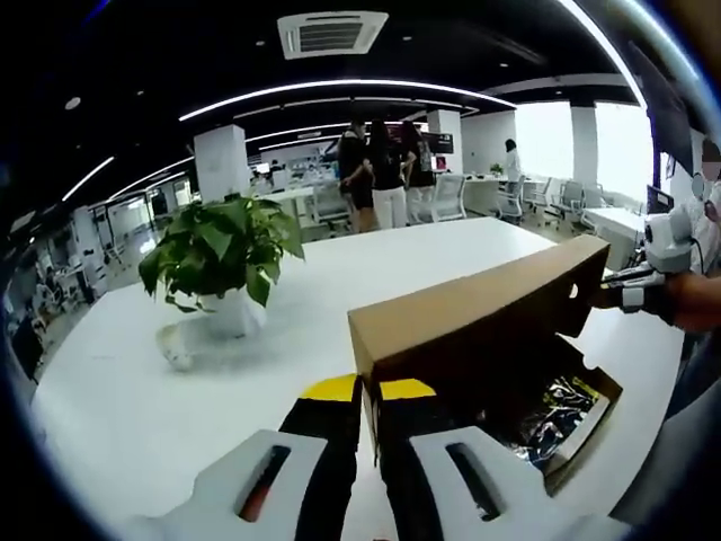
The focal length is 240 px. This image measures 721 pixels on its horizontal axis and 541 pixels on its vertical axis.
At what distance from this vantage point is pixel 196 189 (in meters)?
4.208

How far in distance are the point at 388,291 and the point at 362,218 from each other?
236.6 centimetres

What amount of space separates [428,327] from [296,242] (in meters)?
0.478

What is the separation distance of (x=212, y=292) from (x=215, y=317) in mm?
92

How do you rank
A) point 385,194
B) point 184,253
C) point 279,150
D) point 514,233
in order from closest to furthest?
point 184,253, point 514,233, point 385,194, point 279,150

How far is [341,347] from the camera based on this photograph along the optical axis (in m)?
0.432

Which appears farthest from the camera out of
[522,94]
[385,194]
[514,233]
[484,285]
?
[522,94]

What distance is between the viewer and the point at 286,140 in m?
5.409

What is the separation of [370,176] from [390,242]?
189.6 cm

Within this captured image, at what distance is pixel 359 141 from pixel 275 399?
8.636 feet

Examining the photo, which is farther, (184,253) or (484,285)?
(184,253)

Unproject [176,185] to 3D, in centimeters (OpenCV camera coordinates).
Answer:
(-450.9, -195.4, 396.7)

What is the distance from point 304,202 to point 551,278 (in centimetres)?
354.6

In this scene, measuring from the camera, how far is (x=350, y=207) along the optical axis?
10.022ft

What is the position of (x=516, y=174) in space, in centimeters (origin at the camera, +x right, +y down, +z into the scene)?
(254.0, -162.1, 327.3)

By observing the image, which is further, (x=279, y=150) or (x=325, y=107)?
(x=279, y=150)

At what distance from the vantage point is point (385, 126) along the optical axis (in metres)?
2.325

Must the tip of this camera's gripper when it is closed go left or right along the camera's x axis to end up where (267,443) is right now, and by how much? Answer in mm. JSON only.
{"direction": "left", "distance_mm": 27}

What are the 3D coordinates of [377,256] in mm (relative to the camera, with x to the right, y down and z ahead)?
(33, -42, 817)

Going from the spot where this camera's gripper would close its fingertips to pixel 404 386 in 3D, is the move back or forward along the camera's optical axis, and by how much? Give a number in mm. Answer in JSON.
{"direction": "back", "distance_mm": 36}

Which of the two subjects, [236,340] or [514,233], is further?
[514,233]

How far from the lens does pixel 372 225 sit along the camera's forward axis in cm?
289.7

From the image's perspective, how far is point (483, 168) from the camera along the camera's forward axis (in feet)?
18.786

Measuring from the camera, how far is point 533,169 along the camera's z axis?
4.243 metres

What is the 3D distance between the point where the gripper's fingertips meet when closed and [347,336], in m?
0.351

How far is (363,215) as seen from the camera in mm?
2853

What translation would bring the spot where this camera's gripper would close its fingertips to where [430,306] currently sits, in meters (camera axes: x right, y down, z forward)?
(0.034, -0.032, -0.009)
